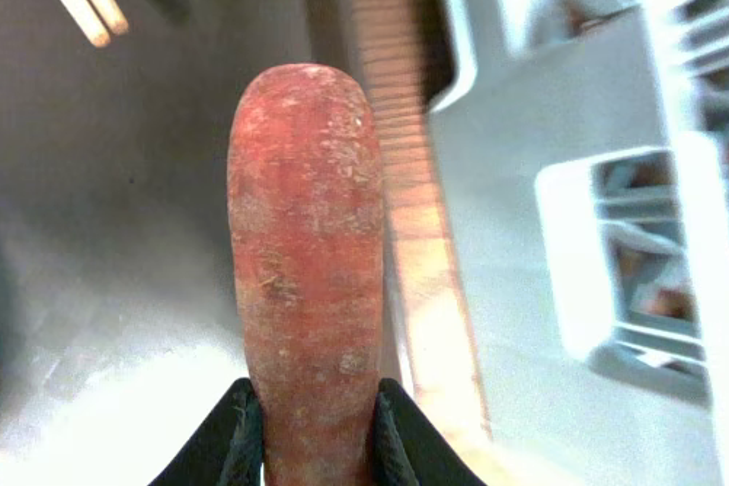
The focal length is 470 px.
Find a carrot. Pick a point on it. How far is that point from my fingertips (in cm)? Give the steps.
Where the fingertips would meet: pixel (304, 403), depth ≈ 9.5 cm
Carrot: pixel (303, 157), depth ≈ 7.5 cm
Ahead = object depth - fingertip depth = 7.5 - 9.5 = -2.0 cm
Right of the fingertips ≈ 0.0 cm
Down from the fingertips ≈ -4.6 cm
Distance = √(ahead² + right² + down²) = √((-2.0)² + 0.0² + (-4.6)²) = 5.0 cm
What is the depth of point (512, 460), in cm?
19.3
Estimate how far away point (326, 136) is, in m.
0.075
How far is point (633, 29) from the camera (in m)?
0.111
